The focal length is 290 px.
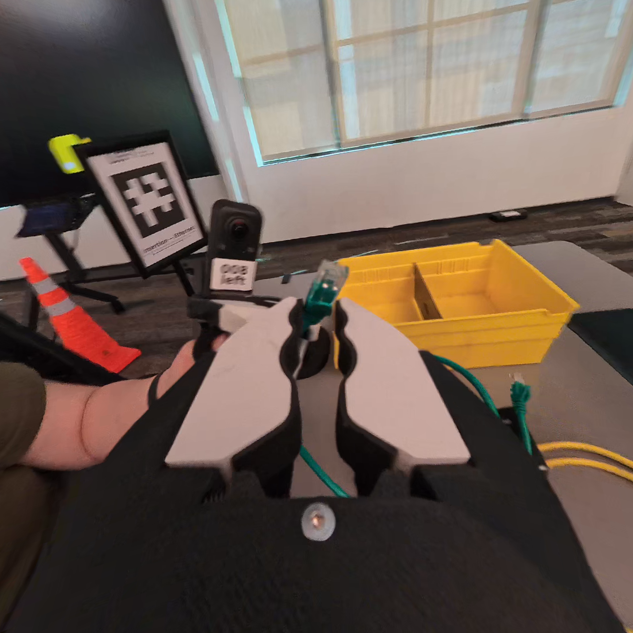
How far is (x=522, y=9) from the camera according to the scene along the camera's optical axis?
2074 millimetres

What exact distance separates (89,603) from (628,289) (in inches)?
29.01

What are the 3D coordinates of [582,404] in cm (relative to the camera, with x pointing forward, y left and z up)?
(34.4, -31.7, -10.5)

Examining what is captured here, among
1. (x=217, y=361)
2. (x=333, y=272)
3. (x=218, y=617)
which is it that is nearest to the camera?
(x=218, y=617)

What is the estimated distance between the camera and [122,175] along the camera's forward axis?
0.698m

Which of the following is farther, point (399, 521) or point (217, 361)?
point (217, 361)

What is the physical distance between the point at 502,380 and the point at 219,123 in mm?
2664

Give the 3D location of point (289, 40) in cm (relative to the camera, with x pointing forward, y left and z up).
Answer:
(220.9, 20.1, 206.9)

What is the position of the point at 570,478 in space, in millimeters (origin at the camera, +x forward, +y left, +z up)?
(284, -250, -160)

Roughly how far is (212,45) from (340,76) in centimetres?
97.0

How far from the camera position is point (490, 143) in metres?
2.468

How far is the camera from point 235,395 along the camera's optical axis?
8.0 centimetres

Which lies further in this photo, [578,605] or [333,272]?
[333,272]

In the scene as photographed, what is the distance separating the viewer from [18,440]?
32.0cm

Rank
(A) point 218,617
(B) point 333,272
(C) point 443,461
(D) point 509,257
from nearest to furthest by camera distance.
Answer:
(A) point 218,617
(C) point 443,461
(B) point 333,272
(D) point 509,257

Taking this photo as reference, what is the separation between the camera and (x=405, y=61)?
225.2 cm

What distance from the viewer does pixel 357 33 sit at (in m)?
2.178

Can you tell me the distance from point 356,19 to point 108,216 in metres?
2.534

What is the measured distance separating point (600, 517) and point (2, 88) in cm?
201.7

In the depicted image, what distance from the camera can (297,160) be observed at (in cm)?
258.4

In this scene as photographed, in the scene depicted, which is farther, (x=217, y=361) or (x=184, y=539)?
(x=217, y=361)

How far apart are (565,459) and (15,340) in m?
0.880

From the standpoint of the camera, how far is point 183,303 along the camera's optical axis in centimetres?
233.9
